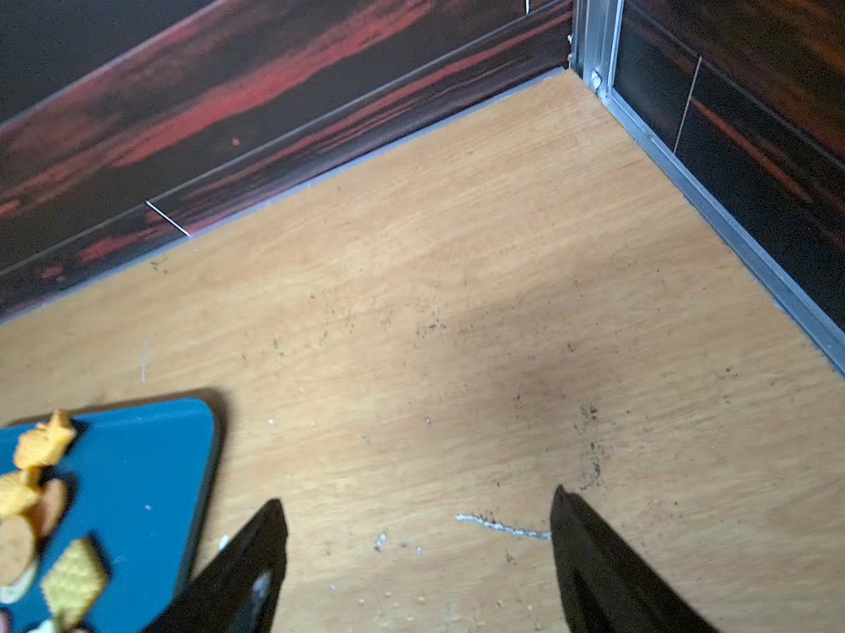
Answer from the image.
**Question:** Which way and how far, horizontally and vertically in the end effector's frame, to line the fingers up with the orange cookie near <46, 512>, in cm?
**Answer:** left: 28.4 / down: 16.1

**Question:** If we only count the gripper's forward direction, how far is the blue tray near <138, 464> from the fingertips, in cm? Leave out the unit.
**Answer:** 13.5

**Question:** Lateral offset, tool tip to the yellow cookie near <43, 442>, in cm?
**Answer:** left: 31.2

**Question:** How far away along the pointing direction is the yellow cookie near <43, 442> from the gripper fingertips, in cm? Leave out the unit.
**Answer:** 15.5

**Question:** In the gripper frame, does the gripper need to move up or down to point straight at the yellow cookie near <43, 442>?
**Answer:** down

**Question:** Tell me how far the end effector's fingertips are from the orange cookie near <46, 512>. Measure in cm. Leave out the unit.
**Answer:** 34.6

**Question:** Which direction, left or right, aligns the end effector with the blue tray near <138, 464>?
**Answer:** left

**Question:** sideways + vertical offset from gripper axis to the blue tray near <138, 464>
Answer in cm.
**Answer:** left: 21.9 / down: 13.6

